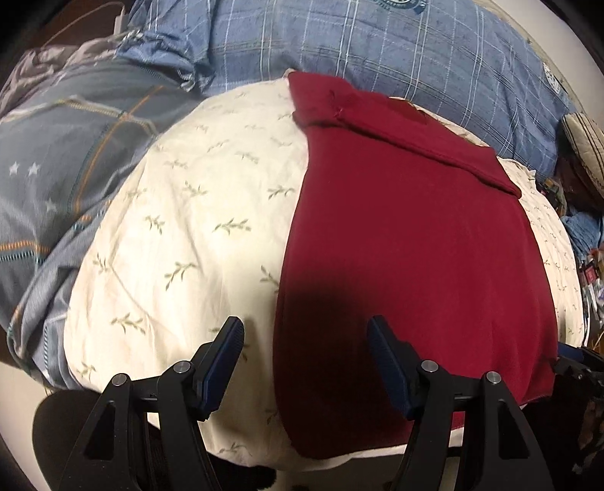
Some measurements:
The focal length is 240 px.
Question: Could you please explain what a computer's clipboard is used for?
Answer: It temporarily holds copied or cut content so that it can be pasted elsewhere.

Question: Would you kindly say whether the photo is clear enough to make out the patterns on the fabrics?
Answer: Yes, the image is clear enough for the fabric patterns to be made out.

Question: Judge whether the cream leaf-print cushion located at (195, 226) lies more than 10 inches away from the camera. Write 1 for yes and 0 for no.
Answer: 0

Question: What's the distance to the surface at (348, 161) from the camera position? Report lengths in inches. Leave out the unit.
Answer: 8.5

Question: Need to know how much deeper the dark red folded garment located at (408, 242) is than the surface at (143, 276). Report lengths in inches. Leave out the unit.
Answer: 1.7

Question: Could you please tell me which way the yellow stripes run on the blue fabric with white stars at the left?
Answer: The stars are actually on a grey fabric, rather than a blue one, and its stripes include orange and pale ones.

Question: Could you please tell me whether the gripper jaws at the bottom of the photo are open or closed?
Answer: The gripper jaws are open, with a clear gap between them.

